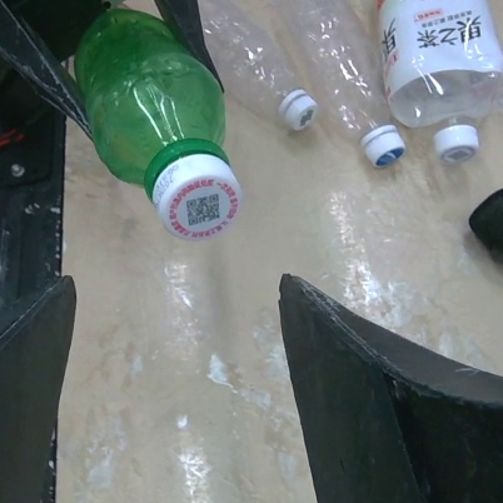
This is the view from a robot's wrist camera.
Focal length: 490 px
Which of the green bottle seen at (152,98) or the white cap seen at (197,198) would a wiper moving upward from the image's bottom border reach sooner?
the white cap
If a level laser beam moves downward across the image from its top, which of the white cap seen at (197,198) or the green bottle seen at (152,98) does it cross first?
the green bottle
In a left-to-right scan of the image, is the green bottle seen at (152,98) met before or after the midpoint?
before
